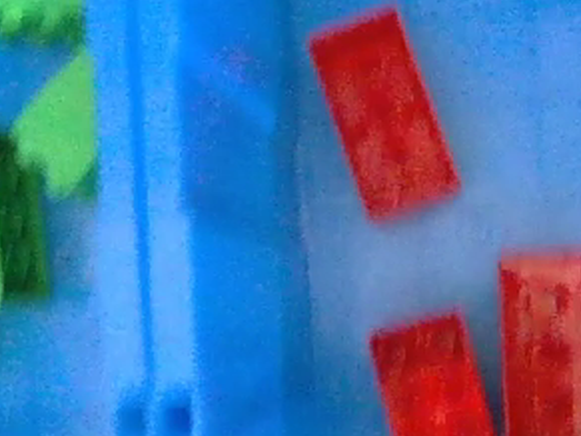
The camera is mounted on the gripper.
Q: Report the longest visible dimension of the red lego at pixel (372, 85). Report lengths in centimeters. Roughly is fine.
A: 6
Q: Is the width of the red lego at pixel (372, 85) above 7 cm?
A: no
